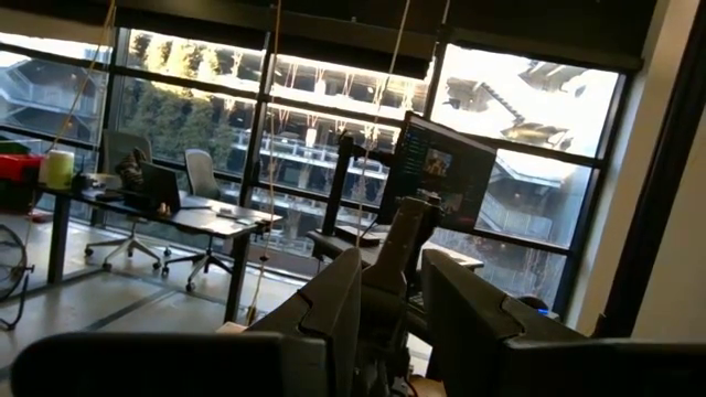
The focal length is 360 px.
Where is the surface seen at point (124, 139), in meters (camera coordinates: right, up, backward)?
(-1.953, 0.526, -2.975)

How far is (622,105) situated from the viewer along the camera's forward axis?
3.095 metres

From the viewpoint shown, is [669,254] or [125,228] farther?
[125,228]

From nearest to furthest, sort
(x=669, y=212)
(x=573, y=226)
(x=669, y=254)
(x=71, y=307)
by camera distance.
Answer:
(x=669, y=212)
(x=71, y=307)
(x=669, y=254)
(x=573, y=226)

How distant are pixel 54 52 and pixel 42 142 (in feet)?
3.033

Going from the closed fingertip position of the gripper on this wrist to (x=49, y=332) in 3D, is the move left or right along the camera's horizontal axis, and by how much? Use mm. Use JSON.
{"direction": "left", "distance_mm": 1834}

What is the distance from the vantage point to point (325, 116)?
3.458 metres

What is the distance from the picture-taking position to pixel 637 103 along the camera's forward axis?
9.558 ft

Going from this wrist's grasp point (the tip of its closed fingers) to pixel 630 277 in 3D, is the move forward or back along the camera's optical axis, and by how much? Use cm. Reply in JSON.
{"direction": "forward", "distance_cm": 46.2}

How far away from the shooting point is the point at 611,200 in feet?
9.810

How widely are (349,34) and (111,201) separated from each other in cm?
227.2

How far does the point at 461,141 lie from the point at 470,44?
89.64 inches

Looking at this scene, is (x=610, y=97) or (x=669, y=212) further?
(x=610, y=97)

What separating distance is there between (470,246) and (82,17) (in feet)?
14.162

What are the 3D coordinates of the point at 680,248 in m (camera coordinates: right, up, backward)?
(2.519, -0.363, -2.749)

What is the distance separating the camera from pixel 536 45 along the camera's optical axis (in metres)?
3.048

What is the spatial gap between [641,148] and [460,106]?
1502 mm

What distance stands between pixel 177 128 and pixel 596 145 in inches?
159.10

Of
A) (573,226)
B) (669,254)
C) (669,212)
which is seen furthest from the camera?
(573,226)

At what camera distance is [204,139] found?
360.1cm

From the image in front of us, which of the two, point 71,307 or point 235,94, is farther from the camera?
point 235,94

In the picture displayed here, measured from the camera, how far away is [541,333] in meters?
0.059

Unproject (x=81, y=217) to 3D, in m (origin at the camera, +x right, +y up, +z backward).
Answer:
(-2.917, -0.167, -3.742)

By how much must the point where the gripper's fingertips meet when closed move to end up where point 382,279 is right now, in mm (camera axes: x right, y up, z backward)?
(25, -86, -375)

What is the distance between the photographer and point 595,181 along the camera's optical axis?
3.250 meters

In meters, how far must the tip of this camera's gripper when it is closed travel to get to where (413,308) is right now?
0.966

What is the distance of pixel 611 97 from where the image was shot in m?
3.146
